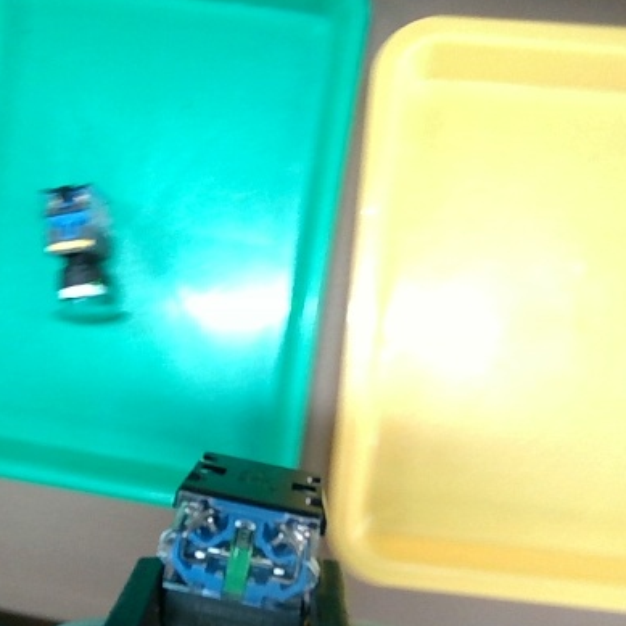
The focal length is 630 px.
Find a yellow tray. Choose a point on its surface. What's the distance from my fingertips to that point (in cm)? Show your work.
Where the fingertips would meet: pixel (241, 597), depth ≈ 16.4 cm
Yellow tray: pixel (562, 428), depth ≈ 38.6 cm
Ahead = object depth − fingertip depth = 38.6 − 16.4 = 22.2 cm
Right of the fingertips ≈ 18.5 cm
Down from the fingertips ≈ -2.4 cm
Straight-line distance = √(ahead² + right² + down²) = √(22.2² + 18.5² + (-2.4)²) = 29.0 cm
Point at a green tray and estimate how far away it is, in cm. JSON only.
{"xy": [193, 98], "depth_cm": 39.4}
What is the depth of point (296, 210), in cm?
39.2
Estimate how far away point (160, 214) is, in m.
0.40
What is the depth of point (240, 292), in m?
0.40
